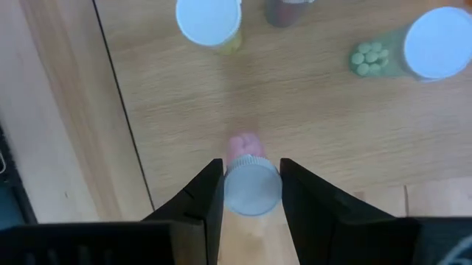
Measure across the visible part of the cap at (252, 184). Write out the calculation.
Real size ~ 2.6 cm
Endpoints: (252, 156), (252, 216)
Apparent size = 216 - 156 = 60 px
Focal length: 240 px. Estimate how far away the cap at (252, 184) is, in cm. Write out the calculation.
Distance from the camera = focal length * real size / apparent size = 240 * 2.6 / 60 = 10.4 cm
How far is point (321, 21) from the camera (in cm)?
14.8
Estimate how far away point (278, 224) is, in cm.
22.9
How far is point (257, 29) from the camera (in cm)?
15.2
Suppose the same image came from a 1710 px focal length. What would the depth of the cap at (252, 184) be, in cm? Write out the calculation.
Distance from the camera = focal length * real size / apparent size = 1710 * 2.6 / 60 = 74.1 cm
